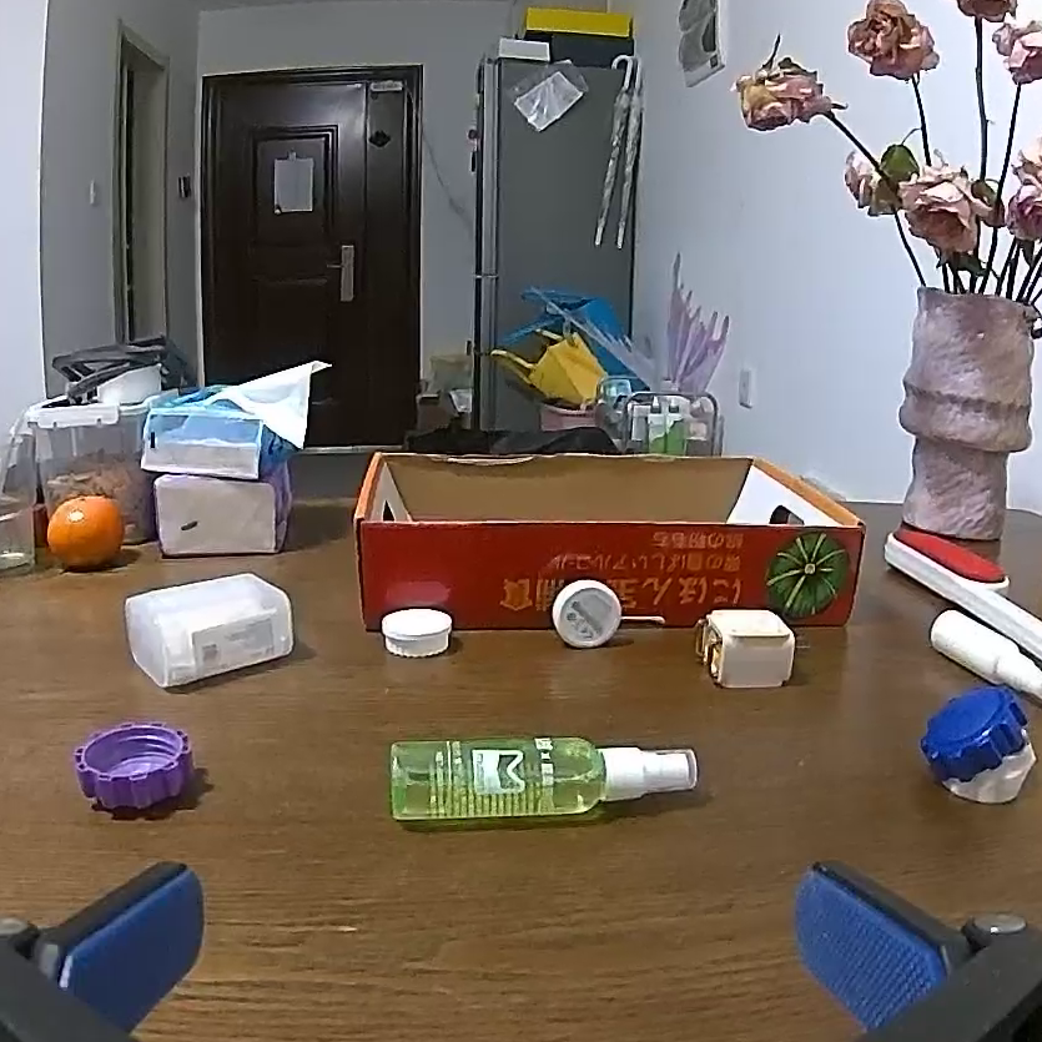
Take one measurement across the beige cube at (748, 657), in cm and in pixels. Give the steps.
True size: about 4.6 cm
Opposite edges: (748, 609), (748, 689)
Apparent size = 689 - 609 = 80 px
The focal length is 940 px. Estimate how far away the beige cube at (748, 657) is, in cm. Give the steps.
Distance from the camera = focal length * true size / apparent size = 940 * 4.6 / 80 = 54.0 cm
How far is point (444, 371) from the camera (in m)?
4.857
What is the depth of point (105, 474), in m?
0.742
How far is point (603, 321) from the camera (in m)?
2.887
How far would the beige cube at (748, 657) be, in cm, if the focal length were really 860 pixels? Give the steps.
Distance from the camera = focal length * true size / apparent size = 860 * 4.6 / 80 = 49.4 cm
